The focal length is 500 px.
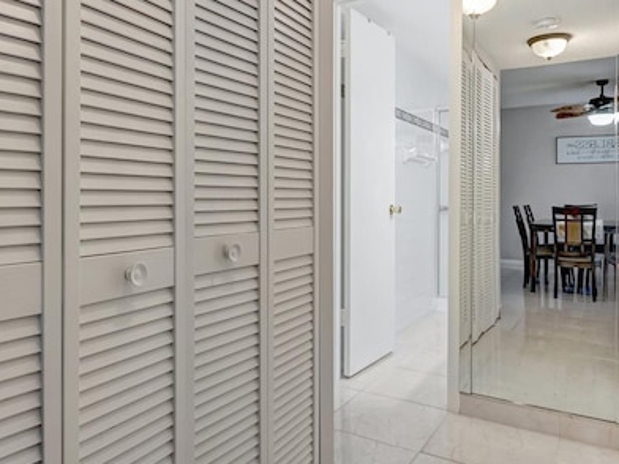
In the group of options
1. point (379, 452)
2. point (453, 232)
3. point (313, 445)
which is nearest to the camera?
point (313, 445)

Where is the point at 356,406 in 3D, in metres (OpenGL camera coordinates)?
(0.25, -0.96, -2.85)

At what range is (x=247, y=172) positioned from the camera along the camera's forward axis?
4.55 feet

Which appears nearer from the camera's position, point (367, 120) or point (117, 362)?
point (117, 362)

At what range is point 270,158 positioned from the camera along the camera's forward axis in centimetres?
147

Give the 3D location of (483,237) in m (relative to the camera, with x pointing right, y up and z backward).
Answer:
(0.99, -0.02, -2.88)

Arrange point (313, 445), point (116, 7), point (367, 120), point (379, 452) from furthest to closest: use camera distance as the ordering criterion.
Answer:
point (367, 120), point (379, 452), point (313, 445), point (116, 7)

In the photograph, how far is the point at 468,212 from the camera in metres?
2.81

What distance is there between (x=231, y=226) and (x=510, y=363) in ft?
7.28

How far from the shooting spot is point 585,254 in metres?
2.83

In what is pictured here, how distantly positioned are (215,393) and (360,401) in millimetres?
1777

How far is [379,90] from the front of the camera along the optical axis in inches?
137

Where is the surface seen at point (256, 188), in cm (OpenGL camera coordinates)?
(-16, 13, -143)

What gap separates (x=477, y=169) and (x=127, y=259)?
7.45 ft

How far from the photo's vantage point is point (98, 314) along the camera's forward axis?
0.98 metres

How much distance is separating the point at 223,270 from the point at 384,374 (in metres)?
2.31

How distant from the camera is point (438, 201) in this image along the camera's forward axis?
4.20 metres

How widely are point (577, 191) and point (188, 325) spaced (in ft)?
7.93

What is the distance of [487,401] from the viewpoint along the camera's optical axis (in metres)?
2.76

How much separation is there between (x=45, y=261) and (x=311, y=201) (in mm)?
1013

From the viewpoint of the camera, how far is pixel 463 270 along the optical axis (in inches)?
111

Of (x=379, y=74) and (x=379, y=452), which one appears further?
(x=379, y=74)
